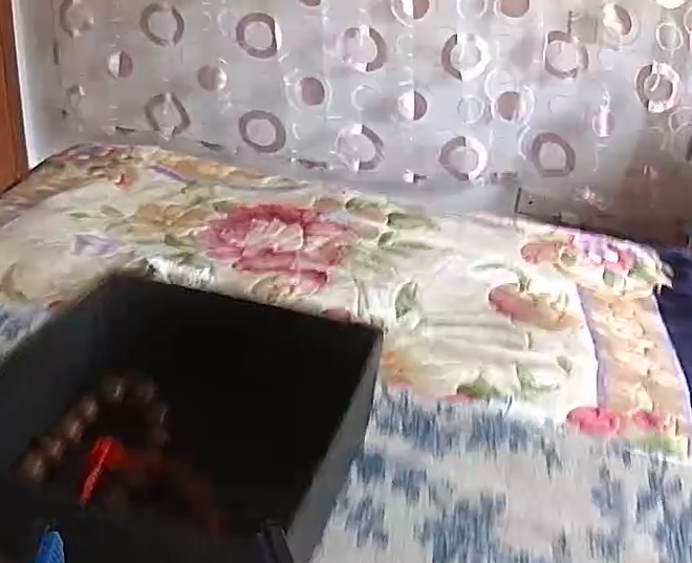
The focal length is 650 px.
Operator: Distance to the point at <363, 209> exceeds distance to the point at <527, 543> by how much?
[A] 3.5 ft
[B] 6.2 ft
Robot: A
Operator: What's the z-distance of the point at <277, 277> from the camera?
[A] 0.7 ft
[B] 7.2 ft
[C] 3.4 ft
[D] 1.6 ft
Robot: C
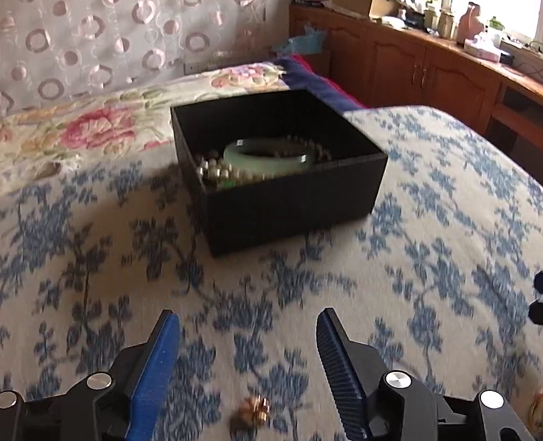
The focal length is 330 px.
Operator: Distance to the point at <149, 100> exceeds distance to the point at <306, 110> by how much?
[A] 2.7 ft
[B] 27.6 ft
[C] 5.8 ft
[D] 12.6 ft
Robot: A
Operator: What's the z-distance of the point at <232, 298> from the camera?
[A] 0.6 ft
[B] 0.4 ft
Robot: A
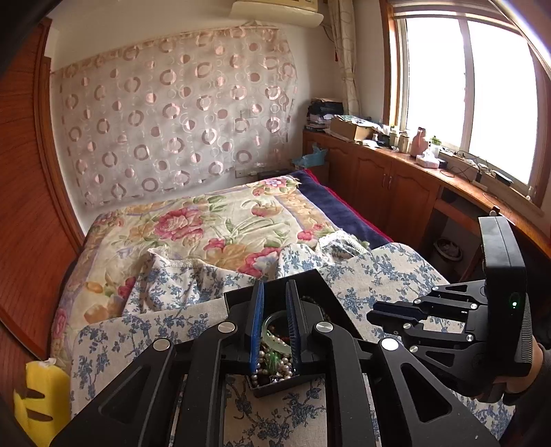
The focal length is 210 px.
Operator: Distance to the point at <393, 88> exceeds distance to the point at <191, 286> by how much?
[A] 4.4 ft
[B] 2.2 ft
[C] 1.1 ft
Robot: B
Operator: What's the z-distance of the point at <439, 215> from the camera?
[A] 3.6 ft
[B] 2.4 ft
[C] 5.5 ft
Robot: A
